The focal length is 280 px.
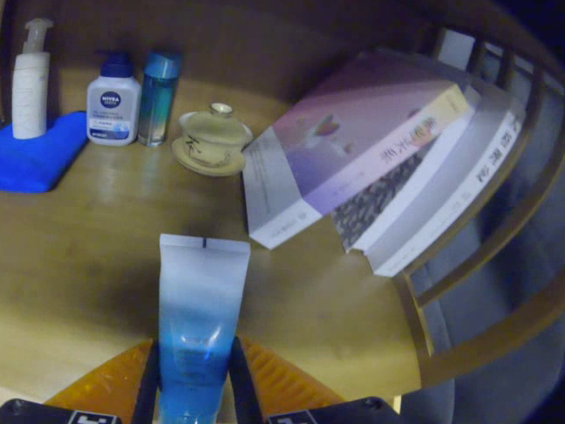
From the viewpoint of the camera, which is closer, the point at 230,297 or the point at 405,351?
the point at 230,297

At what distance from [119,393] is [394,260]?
27.5 centimetres

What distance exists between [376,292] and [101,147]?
0.344 m

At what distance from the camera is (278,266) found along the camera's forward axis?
0.233 m

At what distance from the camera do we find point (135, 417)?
0.185 ft

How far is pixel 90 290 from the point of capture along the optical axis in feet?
0.468

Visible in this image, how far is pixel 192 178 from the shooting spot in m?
0.279

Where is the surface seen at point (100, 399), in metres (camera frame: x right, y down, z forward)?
(-0.057, 0.077, 0.061)

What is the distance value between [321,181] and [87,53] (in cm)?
29.2

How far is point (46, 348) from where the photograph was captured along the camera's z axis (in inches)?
3.87

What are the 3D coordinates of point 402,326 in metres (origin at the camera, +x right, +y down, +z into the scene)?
(0.131, 0.123, 0.242)

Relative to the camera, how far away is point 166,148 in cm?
30.2

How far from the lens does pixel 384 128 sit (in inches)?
7.39

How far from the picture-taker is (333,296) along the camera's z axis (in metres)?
0.234

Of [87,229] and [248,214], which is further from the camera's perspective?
[248,214]

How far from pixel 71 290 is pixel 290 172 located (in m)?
0.201

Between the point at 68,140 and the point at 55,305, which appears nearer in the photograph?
the point at 55,305

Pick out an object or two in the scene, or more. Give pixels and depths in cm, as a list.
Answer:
- lidded cup (213, 138): 25.4 cm
- blue-green bottle (159, 97): 25.3 cm
- blue-and-white soft plastic tube (199, 324): 11.2 cm
- wooden table (26, 281): 12.0 cm
- small white bottle (112, 109): 23.2 cm
- blue cloth (19, 160): 16.6 cm
